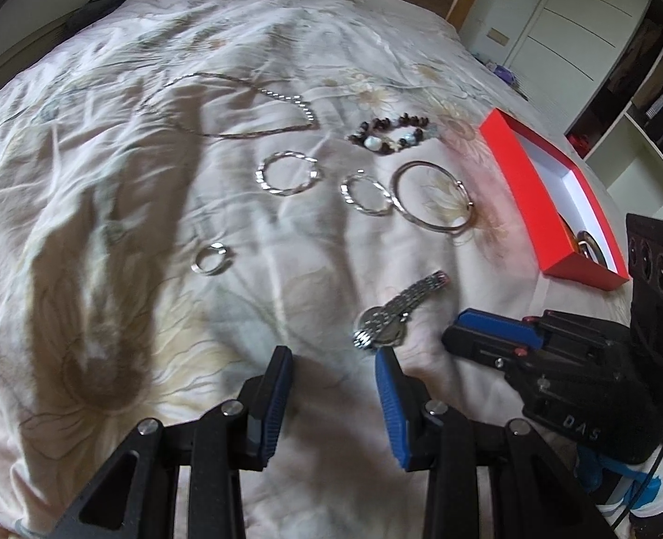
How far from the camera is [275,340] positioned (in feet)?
0.421

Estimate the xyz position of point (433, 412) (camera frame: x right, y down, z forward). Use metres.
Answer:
(0.031, 0.042, 0.074)

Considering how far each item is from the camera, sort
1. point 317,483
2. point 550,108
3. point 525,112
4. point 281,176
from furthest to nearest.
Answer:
point 550,108 > point 525,112 > point 281,176 > point 317,483

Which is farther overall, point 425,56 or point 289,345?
point 425,56

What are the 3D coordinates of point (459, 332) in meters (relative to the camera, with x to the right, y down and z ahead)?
(0.072, 0.035, 0.147)

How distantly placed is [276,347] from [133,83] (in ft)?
0.980

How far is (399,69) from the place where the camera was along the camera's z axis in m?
0.366

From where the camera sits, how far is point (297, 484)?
3.82 inches

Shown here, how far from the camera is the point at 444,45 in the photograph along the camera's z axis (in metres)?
0.759

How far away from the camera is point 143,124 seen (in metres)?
0.154

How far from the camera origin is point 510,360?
121 mm

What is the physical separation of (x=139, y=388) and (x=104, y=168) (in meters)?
0.132

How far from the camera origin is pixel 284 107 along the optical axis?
0.721ft

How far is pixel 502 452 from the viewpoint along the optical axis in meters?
0.058

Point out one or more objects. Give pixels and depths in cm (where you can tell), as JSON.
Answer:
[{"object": "watch", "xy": [397, 312], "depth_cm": 15.2}, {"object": "small ring", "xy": [210, 260]}]

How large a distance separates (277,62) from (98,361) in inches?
12.59

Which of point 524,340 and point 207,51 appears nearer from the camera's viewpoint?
point 524,340

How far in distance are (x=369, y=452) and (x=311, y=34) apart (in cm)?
55.0
